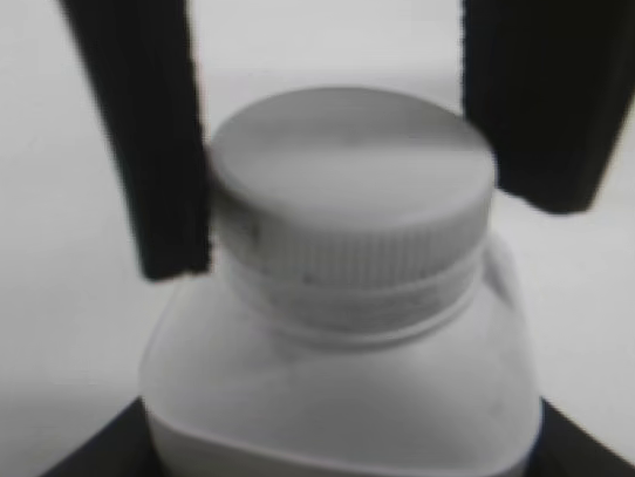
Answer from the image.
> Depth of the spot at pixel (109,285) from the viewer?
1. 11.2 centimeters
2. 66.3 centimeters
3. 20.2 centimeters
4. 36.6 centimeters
3
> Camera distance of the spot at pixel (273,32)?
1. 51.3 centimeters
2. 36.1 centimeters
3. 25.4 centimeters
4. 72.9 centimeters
2
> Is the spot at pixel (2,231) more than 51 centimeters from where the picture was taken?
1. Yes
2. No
2
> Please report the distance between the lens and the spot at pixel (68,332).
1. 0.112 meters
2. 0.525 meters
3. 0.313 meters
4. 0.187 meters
4
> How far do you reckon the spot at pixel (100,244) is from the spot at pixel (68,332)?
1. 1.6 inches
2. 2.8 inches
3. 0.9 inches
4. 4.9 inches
1
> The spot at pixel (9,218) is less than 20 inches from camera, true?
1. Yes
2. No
1
